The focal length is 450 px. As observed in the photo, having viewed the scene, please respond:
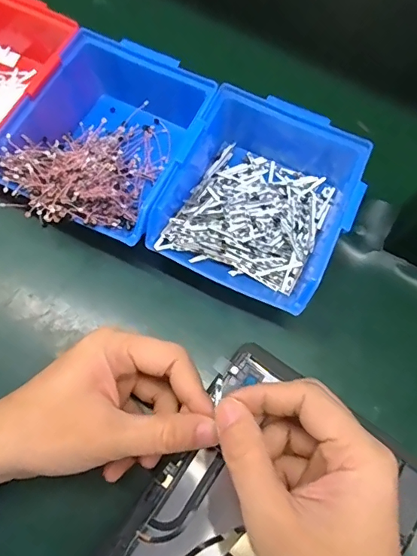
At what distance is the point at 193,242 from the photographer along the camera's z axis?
0.331 meters

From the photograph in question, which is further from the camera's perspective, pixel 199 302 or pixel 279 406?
pixel 199 302

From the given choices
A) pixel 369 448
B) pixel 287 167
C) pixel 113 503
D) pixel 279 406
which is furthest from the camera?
pixel 287 167

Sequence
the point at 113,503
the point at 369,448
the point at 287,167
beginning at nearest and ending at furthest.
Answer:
the point at 369,448 < the point at 113,503 < the point at 287,167

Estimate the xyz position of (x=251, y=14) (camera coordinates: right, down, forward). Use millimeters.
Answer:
(51, -308, 522)

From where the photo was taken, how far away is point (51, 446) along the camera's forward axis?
22.4 cm

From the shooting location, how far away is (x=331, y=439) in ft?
0.696

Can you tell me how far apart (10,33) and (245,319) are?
1.122ft

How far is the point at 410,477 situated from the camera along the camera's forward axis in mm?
284

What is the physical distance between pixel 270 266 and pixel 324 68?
33.4cm

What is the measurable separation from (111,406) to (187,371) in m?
0.045

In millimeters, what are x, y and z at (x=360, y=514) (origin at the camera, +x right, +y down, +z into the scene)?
(66, 103, 194)

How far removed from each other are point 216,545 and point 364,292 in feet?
0.688

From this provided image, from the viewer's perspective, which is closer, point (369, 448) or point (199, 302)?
point (369, 448)

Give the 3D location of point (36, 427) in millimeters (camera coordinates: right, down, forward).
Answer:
(-88, 77, 229)

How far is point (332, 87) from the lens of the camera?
548 millimetres

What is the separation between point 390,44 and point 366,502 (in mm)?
513

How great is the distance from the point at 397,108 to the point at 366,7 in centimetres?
11.8

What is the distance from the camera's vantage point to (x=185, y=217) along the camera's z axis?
34.1 centimetres

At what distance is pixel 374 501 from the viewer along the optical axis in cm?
19.6

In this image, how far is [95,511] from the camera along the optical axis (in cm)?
31.4

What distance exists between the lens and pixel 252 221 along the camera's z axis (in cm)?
34.8

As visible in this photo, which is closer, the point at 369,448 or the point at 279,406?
the point at 369,448
